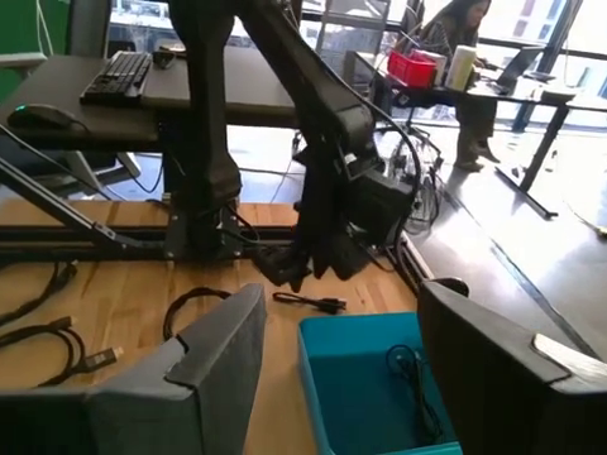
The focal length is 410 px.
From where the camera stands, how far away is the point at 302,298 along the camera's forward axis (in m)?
0.66

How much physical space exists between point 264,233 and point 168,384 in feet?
2.36

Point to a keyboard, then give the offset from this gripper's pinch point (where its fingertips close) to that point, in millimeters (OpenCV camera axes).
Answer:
(124, 76), offset (-516, -444, 1046)

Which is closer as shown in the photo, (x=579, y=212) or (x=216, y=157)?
(x=216, y=157)

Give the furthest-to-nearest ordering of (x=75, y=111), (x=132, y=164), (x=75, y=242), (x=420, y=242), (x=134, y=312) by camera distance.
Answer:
(x=420, y=242)
(x=132, y=164)
(x=75, y=111)
(x=75, y=242)
(x=134, y=312)

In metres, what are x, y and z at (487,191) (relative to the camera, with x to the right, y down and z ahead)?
(1.471, -0.288, 3.246)

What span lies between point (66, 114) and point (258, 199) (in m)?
1.67

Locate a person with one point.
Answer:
(460,37)

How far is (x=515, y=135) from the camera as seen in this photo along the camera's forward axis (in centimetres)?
425.8

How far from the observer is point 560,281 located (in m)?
2.34

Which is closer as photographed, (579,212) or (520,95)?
(520,95)

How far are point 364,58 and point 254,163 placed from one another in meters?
1.06

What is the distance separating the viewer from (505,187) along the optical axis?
333.4 centimetres

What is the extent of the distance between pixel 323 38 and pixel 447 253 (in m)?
1.85

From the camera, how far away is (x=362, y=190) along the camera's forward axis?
457 mm

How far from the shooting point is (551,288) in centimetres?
226.0

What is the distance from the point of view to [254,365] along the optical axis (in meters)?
0.09

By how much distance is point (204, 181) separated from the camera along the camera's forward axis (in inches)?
24.05

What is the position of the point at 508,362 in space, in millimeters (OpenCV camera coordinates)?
(34, 22, 66)
